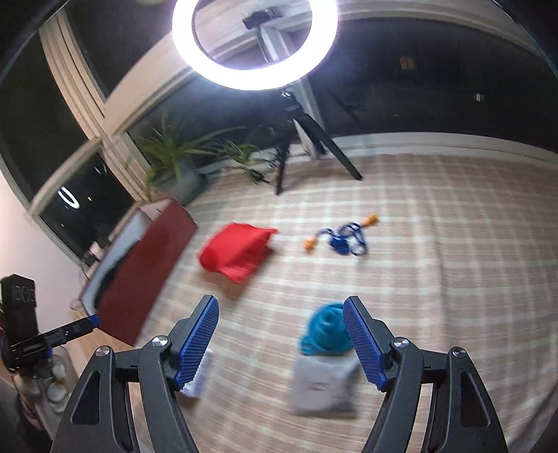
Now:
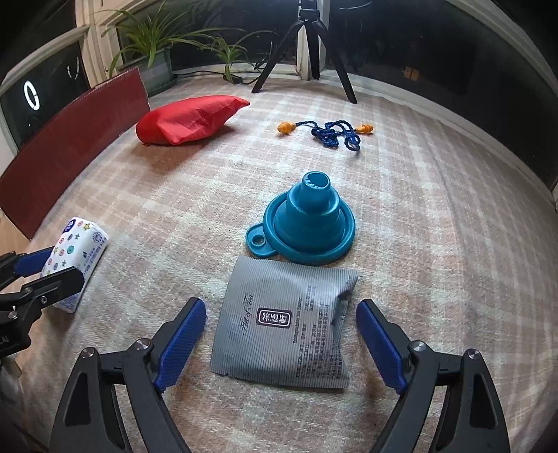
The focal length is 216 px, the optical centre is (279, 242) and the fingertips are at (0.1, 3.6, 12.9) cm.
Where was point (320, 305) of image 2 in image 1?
[341, 378]
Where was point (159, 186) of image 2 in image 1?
[235, 311]
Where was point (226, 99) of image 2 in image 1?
[260, 235]
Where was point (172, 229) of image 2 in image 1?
[254, 342]
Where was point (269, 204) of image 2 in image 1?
[308, 319]
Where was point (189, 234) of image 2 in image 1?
[265, 345]
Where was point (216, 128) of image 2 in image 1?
[260, 258]
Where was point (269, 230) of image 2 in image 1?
[310, 339]
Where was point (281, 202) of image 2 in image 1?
[315, 319]
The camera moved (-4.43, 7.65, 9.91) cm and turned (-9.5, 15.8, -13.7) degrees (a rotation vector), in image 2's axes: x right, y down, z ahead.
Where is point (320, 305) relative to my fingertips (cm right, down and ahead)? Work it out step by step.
Same point in image 1: (341, 378)
Lens distortion: too large to triangulate
Depth ≈ 10.5 cm
Right of the camera ≈ 2.1 cm
Down from the camera ≈ 3.2 cm
From the fingertips = (right, down, depth) − fingertips = (2.1, 3.2, 10.5) − (0.1, 3.6, 12.9) = (2.0, -0.4, -2.4) cm
Between the fingers? maybe
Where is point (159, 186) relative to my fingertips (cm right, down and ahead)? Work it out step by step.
Same point in image 1: (235, 311)
Lens distortion: too large to triangulate
Depth ≈ 17.4 cm
Right of the camera ≈ -11.3 cm
Down from the camera ≈ -5.2 cm
From the fingertips = (right, down, depth) − fingertips = (-11.3, -5.2, 17.4) − (0.1, 3.6, 12.9) = (-11.4, -8.8, 4.5) cm
Between the fingers? no
